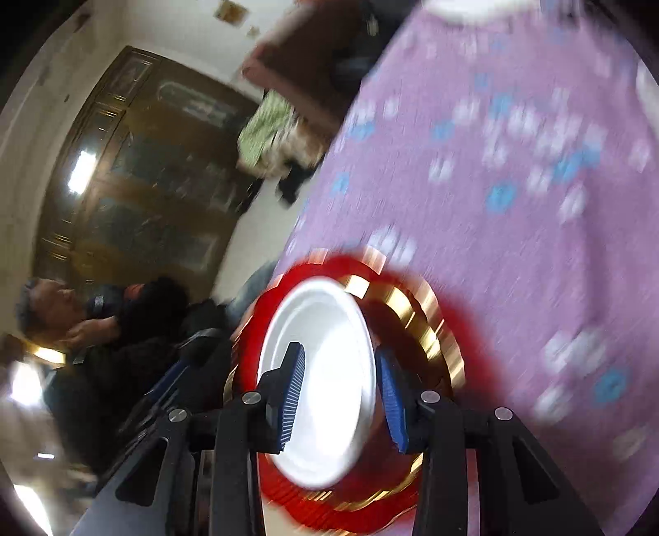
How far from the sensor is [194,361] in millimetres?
503

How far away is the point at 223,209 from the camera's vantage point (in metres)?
2.739

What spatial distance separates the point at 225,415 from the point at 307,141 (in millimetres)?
1600

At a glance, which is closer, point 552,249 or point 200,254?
point 552,249

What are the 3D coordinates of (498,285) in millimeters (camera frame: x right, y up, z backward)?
(97, -1, -130)

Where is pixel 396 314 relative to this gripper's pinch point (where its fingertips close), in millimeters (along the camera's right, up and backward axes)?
(32, 20, -5)

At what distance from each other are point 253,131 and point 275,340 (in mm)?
2168

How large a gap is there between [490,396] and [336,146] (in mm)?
297

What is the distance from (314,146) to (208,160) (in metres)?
1.813

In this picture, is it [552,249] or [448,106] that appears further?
[448,106]

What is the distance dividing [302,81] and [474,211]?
1.210 m

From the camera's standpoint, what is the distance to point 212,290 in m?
2.933

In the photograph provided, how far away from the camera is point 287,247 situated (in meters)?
0.294

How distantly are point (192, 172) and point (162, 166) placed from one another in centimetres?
38.6

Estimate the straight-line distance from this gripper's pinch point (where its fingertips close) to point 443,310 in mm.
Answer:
74

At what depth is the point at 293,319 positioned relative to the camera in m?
0.167

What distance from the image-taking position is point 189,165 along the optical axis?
2.317 m

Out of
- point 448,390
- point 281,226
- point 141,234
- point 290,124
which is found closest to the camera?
point 448,390

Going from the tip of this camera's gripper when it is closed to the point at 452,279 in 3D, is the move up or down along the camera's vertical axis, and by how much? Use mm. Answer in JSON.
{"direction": "up", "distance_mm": 40}

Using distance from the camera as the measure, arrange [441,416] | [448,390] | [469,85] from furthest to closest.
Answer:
[469,85], [448,390], [441,416]

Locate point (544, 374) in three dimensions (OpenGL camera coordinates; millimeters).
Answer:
(110, -48, -94)

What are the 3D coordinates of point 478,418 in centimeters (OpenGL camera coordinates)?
(4.9, -4.7, -6.9)

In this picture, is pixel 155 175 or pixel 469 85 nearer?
pixel 469 85

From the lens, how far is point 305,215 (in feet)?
0.921

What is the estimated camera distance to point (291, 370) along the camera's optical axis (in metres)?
0.103

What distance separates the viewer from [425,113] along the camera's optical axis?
19.6 centimetres

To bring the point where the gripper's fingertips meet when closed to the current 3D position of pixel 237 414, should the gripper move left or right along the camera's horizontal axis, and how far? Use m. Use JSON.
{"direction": "left", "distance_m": 0.033}
